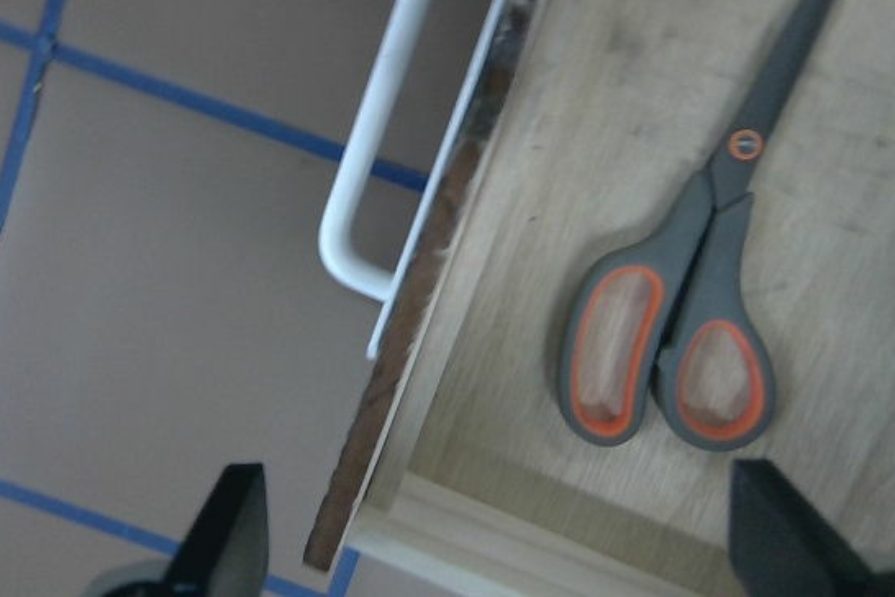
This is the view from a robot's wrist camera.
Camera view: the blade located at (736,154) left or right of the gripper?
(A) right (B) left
A
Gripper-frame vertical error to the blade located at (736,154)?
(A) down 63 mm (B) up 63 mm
B
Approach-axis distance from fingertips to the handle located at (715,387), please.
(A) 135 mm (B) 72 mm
A
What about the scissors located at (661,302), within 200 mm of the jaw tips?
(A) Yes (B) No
A
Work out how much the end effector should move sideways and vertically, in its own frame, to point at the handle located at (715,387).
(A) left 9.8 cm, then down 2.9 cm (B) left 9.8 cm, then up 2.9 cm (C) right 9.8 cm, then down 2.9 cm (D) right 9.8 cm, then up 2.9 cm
C
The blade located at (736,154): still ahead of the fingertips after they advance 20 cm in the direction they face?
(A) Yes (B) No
B
